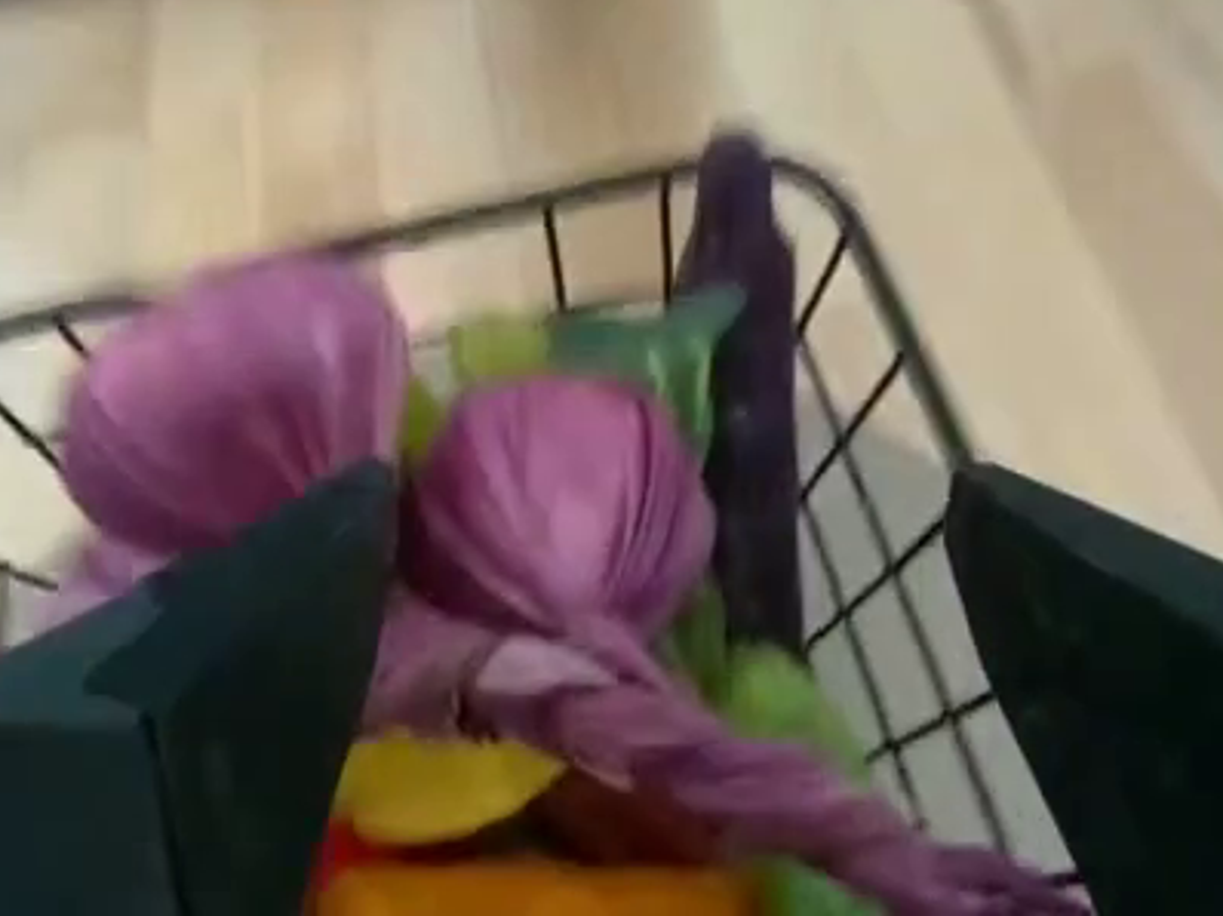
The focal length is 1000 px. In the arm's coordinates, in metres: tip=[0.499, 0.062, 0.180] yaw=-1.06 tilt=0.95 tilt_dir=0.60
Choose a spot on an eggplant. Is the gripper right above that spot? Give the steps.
Eggplant: pixel (735, 250)
Going straight down, the gripper lands at: (698, 811)
Error right in the picture ≈ 0.015 m
Error up in the picture ≈ 0.087 m
Picture right, in the arm's axes = (cos(yaw), sin(yaw)) = (cos(-1.06), sin(-1.06)) = (0.489, -0.872)
Picture up, in the arm's axes = (-sin(yaw), cos(yaw)) = (0.872, 0.489)
Move = error right × picture right + error up × picture up = 0.015 × (0.489, -0.872) + 0.087 × (0.872, 0.489) = (0.083, 0.029) m
Target = tip + move = (0.499, 0.062) + (0.083, 0.029) = (0.582, 0.091) m
Distance to move = √(0.083² + 0.029²) = 0.088 m
Lined up (within 0.02 m)? 0.088 ≥ 0.02, so no
